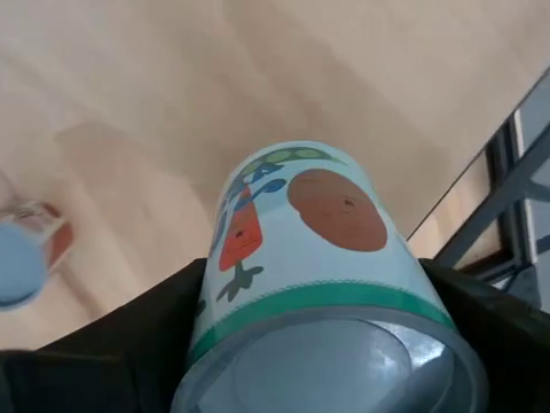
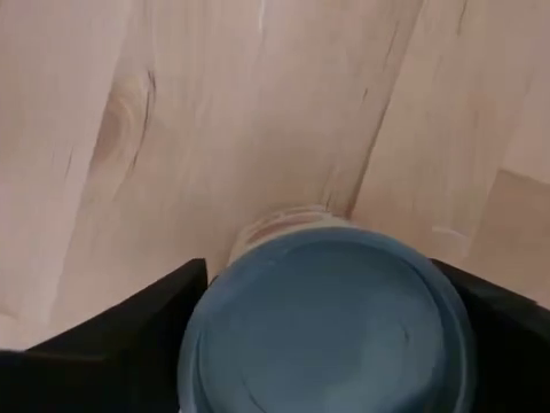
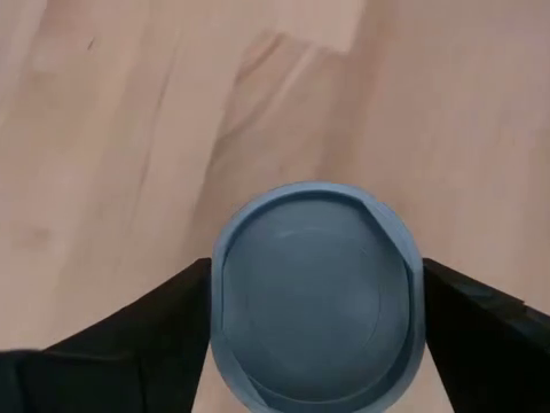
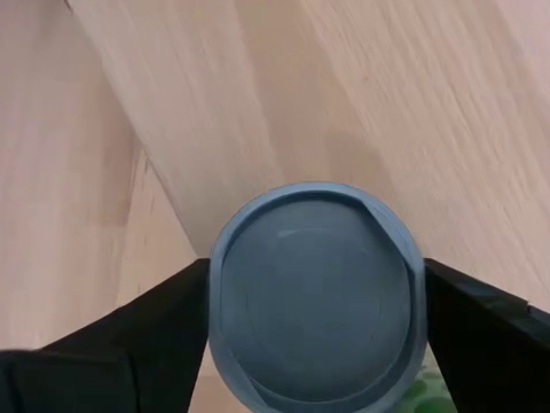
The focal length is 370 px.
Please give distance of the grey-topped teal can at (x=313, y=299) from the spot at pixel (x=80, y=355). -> 6 cm or so.
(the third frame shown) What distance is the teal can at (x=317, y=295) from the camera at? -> 10 cm, roughly.
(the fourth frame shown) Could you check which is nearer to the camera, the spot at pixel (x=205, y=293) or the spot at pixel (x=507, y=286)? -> Should be the spot at pixel (x=205, y=293).
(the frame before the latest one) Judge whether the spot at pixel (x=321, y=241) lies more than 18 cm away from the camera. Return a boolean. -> false
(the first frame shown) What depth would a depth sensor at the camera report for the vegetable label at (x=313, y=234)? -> I'd say 8 cm.
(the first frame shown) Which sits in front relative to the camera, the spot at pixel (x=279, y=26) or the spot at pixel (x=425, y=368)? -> Looks like the spot at pixel (x=425, y=368).
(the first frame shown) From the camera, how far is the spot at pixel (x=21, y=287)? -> 26 cm from the camera.
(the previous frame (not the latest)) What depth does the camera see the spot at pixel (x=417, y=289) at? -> About 10 cm.
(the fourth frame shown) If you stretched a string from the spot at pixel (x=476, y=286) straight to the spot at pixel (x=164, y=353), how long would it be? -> About 7 cm.
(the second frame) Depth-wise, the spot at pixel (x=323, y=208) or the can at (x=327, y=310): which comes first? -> That's the can at (x=327, y=310).
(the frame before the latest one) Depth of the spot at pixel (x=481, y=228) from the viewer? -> It's about 16 cm away.
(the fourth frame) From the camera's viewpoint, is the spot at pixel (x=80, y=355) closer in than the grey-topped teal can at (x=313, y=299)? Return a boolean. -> true
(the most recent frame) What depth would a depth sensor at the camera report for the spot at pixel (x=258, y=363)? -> It's roughly 10 cm from the lens.
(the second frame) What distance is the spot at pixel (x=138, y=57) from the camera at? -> About 12 cm.
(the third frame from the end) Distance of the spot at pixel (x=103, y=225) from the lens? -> Around 13 cm.
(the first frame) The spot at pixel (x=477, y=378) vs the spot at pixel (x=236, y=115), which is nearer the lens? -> The spot at pixel (x=477, y=378), it seems.
